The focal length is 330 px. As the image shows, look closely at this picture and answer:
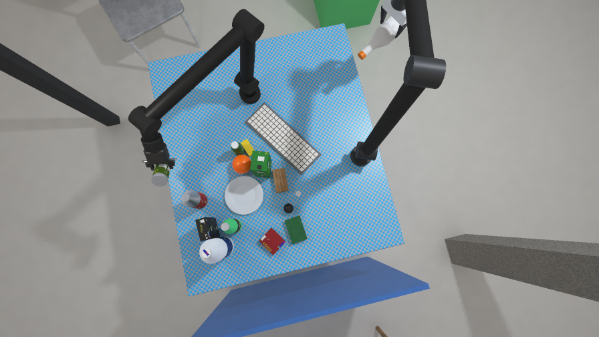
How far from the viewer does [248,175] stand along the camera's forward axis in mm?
1489

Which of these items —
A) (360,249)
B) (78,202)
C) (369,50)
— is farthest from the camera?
(78,202)

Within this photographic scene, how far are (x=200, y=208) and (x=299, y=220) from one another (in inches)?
17.28

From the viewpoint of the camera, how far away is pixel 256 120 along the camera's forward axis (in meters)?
1.513

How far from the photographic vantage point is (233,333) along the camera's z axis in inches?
50.02

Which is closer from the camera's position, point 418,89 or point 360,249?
point 418,89

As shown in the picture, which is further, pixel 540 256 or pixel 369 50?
pixel 540 256

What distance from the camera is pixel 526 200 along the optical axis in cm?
244.7

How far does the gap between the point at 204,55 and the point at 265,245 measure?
788 millimetres

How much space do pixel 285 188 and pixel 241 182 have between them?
20.0cm

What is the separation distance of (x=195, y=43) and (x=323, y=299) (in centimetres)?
210.1

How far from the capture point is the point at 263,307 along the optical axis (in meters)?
1.559

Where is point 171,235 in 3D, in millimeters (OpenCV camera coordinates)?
(-900, 468, 2331)

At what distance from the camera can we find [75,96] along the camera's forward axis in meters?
1.935

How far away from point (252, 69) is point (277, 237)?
700 mm

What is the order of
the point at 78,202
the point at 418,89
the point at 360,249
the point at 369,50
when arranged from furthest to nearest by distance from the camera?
the point at 78,202 → the point at 360,249 → the point at 369,50 → the point at 418,89

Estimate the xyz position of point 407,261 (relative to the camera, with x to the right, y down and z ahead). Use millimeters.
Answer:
(766, 661, 2351)

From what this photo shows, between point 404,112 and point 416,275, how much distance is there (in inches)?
67.42

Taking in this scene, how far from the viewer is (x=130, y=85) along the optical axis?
2493mm

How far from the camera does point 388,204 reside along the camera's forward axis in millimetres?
1488

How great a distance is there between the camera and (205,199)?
142.2cm

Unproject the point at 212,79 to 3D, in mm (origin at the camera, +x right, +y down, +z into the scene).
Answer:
(-406, -419, 1556)

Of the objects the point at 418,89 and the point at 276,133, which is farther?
the point at 276,133
